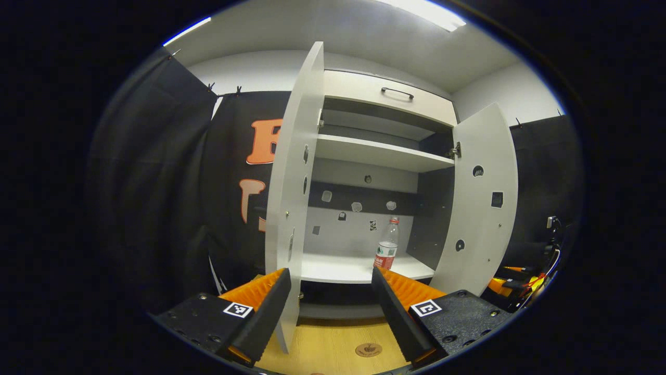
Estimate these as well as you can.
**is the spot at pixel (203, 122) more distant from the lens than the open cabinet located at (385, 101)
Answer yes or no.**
Yes

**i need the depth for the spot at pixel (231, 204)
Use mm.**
Around 819 mm

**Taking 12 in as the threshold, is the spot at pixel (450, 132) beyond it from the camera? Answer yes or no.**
Yes

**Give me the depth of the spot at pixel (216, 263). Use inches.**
Around 28.0 in

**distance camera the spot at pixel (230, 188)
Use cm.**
Around 82.0 cm

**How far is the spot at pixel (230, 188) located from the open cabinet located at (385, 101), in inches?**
Around 35.0 in

